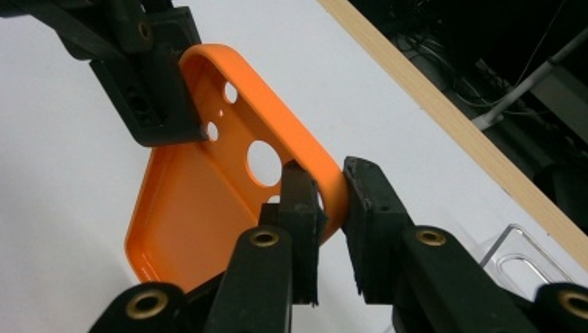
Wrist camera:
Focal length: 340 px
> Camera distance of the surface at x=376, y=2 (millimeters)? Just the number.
1526
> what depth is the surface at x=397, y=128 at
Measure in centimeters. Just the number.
39.3
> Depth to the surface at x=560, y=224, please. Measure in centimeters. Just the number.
42.0
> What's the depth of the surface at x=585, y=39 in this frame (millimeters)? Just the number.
1222
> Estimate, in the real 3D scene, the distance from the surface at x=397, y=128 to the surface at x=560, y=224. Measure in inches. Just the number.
9.7
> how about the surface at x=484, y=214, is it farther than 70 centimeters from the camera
No
